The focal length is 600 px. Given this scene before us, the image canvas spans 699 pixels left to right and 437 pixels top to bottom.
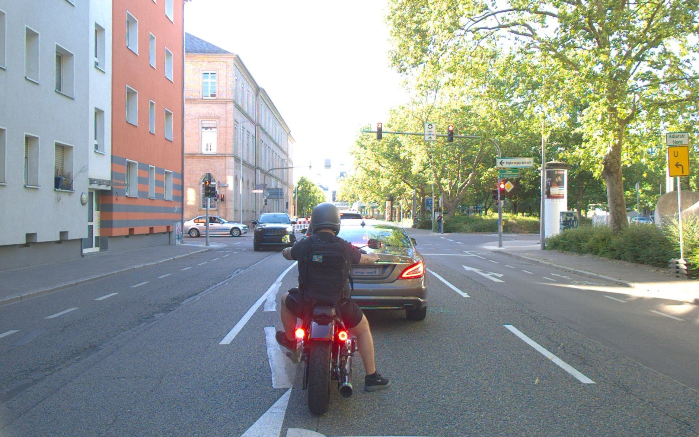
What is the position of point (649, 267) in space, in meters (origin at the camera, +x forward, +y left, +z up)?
(17.41, -8.72, -1.35)

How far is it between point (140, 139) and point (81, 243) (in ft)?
21.0

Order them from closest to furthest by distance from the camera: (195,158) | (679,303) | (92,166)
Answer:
(679,303)
(92,166)
(195,158)

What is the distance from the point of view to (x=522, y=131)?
5585cm

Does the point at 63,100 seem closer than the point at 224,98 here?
Yes

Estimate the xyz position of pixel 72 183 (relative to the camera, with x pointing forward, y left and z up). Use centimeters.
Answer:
(1867, 857, 102)

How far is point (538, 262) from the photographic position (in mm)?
21525

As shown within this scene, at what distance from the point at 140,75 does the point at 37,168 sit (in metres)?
9.22

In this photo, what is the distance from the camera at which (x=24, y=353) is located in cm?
701

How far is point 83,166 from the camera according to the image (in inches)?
762

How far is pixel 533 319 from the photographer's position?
9071 millimetres

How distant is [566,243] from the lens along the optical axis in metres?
24.4

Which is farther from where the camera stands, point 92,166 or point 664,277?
point 92,166

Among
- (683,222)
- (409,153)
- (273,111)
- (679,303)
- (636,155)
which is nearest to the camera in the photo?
(679,303)

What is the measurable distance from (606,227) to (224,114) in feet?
112

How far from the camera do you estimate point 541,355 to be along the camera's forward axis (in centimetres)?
672

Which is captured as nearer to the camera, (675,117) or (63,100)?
(63,100)

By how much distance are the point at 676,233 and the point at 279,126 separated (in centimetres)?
6701

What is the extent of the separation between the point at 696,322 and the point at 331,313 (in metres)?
7.20

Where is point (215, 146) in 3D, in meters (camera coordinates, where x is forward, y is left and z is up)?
(48.66, 10.81, 5.55)

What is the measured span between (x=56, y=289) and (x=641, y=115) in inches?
920

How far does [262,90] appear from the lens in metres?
60.5

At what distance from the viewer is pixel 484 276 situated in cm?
1543
